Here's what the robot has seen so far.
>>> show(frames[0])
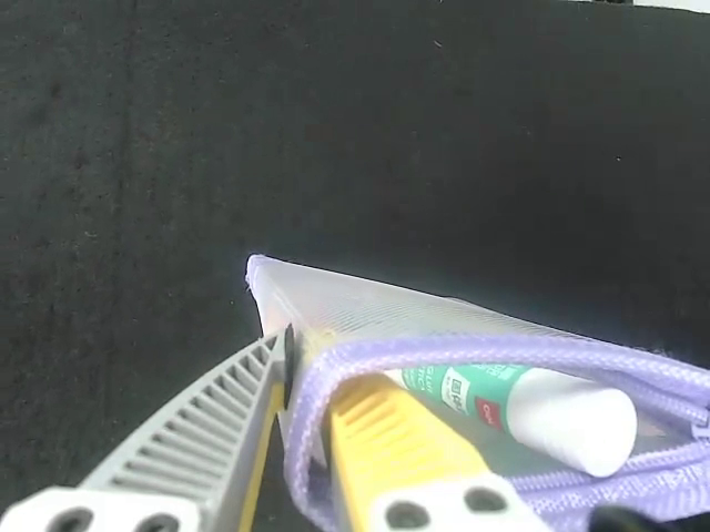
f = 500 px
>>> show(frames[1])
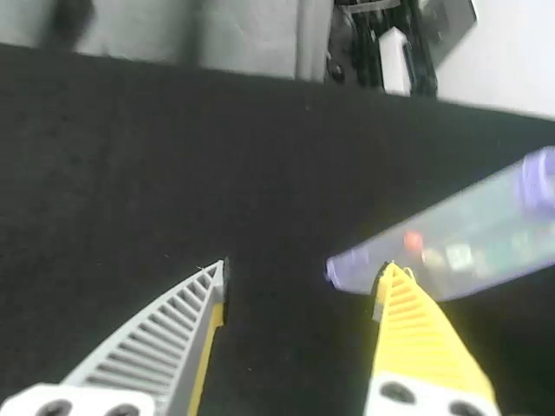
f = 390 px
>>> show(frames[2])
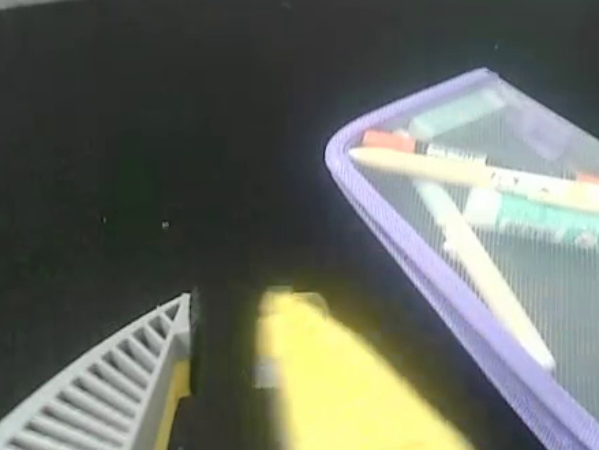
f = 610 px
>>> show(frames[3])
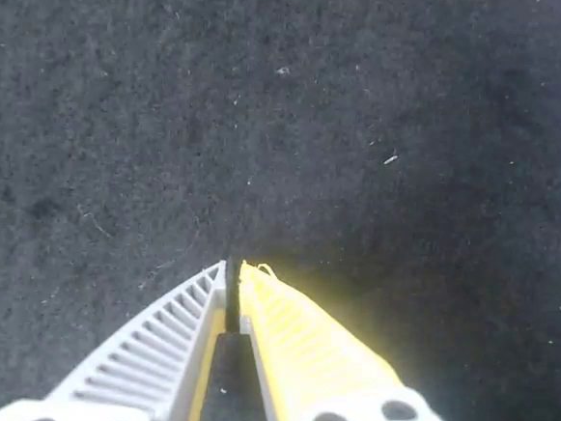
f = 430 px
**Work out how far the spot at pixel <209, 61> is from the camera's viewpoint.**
6.1 in

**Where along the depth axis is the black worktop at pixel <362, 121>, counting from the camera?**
5.9 in

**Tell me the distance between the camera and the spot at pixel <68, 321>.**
5.7 in

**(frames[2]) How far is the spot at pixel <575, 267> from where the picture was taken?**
11.7 in

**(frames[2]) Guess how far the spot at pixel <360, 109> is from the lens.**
15.4 in

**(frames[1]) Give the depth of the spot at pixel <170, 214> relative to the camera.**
15.4 in

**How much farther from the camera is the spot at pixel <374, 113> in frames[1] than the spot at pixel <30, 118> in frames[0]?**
5.8 in

